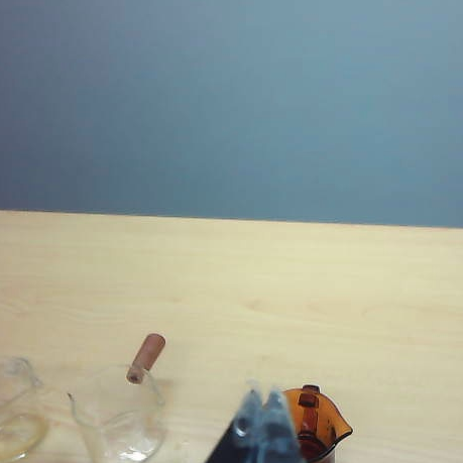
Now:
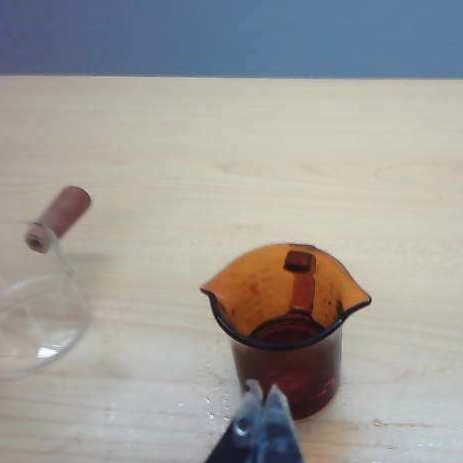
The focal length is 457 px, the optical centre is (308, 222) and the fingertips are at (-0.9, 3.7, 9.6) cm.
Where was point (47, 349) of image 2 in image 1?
[140, 454]
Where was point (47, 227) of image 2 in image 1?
[143, 367]
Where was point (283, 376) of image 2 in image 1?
out of view
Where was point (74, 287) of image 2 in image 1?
[153, 407]
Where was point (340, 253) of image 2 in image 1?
[336, 382]
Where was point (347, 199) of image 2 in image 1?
[341, 336]
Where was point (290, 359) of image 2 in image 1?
out of view
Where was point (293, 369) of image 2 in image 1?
out of view
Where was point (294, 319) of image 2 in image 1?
[304, 436]
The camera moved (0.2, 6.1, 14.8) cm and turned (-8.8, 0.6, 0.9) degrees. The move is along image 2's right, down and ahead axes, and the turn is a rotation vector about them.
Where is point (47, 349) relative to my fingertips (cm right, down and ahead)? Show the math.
Match in image 1: (140, 454)
Lens distortion: small
With the camera's turn undone = (140, 454) rotated by (8.8, -0.6, -0.9) degrees = (148, 375)
Shift in x = 148 - 47 = 101 px
Pixels from centre = 148 - 308 = -160 px
Depth = (focal length * move right - pixels from centre * move ahead) / shift = (457 * 0.2 - (-160) * 14.8) / 101 = (91.4 - (-2368)) / 101 = 2459.4 / 101 = 24.4 cm
Right of the camera ≈ -13.8 cm
Down from the camera ≈ 6.7 cm
From the fingertips = (right, down, depth) - fingertips = (-13.8, 6.7, 24.4) - (-0.9, 3.7, 9.6) = (-12.9, 3.0, 14.8) cm
Between the fingers? no
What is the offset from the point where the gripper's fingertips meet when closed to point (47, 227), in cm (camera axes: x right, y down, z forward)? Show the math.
Match in image 1: (143, 367)
Lens distortion: small
With the camera's turn undone = (143, 367) rotated by (8.8, -0.6, -0.9) degrees = (145, 296)
Shift in x = 145 - 47 = 98 px
Pixels from centre = 145 - 308 = -163 px
Depth = (focal length * move right - pixels from centre * move ahead) / shift = (457 * 0.2 - (-163) * 14.8) / 98 = (91.4 - (-2412.4)) / 98 = 2503.8 / 98 = 25.5 cm
Right of the camera ≈ -14.4 cm
Down from the camera ≈ 0.3 cm
From the fingertips = (right, down, depth) - fingertips = (-14.4, 0.3, 25.5) - (-0.9, 3.7, 9.6) = (-13.5, -3.4, 15.9) cm
Between the fingers? no
